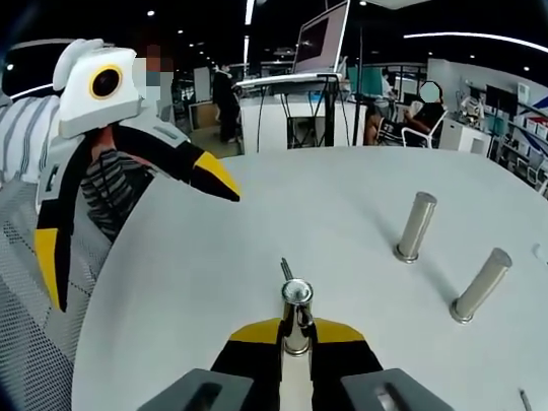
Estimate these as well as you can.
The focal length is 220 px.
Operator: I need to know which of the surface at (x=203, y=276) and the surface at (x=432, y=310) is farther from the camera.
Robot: the surface at (x=203, y=276)
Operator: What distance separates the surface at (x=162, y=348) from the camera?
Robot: approximately 11.0 cm
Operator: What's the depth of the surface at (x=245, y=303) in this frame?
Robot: approximately 14.6 cm
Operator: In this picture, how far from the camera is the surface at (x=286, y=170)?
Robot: approximately 35.6 cm
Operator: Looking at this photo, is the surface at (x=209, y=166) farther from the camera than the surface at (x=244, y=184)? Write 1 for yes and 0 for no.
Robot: 0
